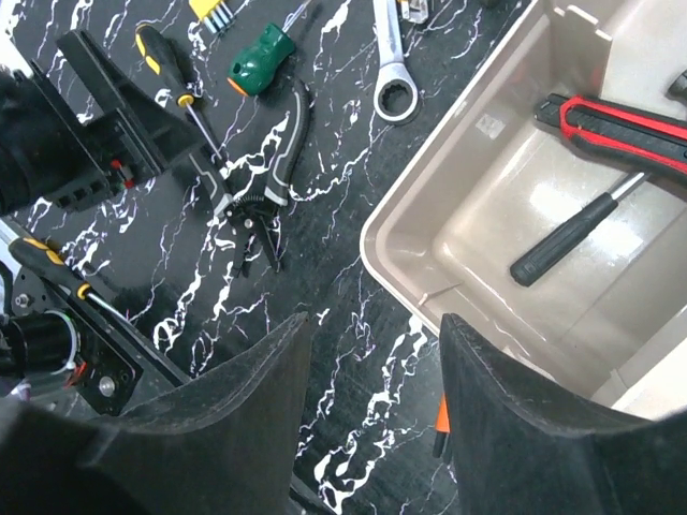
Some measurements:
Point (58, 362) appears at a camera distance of 48 centimeters.
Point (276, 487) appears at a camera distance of 10 centimeters.
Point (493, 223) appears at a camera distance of 33 centimeters.
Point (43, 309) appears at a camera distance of 52 centimeters.
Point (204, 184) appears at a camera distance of 44 centimeters.
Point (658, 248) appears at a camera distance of 28 centimeters.
